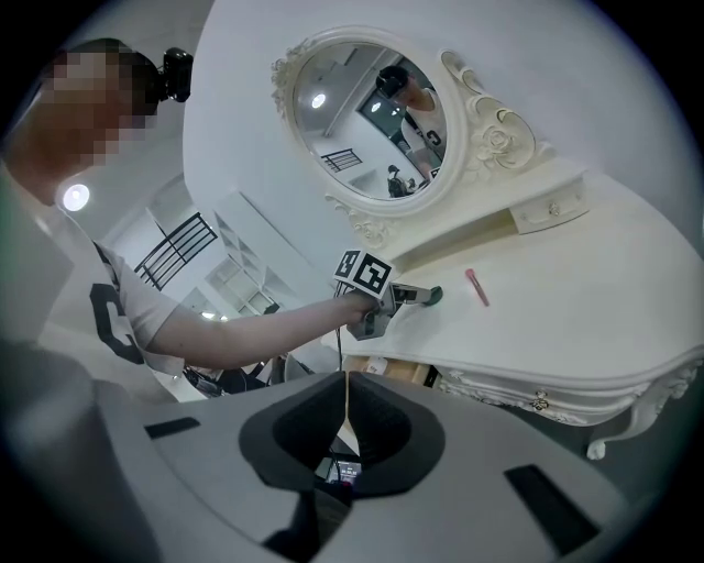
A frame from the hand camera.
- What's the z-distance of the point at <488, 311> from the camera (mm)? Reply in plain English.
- The depth of the point at <488, 311> is 223 mm.
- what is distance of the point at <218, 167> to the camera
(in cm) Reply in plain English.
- Along the camera's viewing axis, the point at <218, 167> is 101.7 cm out.
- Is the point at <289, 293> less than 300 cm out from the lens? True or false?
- true
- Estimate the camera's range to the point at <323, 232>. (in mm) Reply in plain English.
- Looking through the camera, the point at <323, 232> is about 914 mm away.
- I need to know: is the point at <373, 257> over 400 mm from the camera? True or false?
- false
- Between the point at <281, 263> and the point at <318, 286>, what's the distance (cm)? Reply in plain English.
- As the crow flies, the point at <281, 263> to the point at <318, 286> is 33.6 cm.
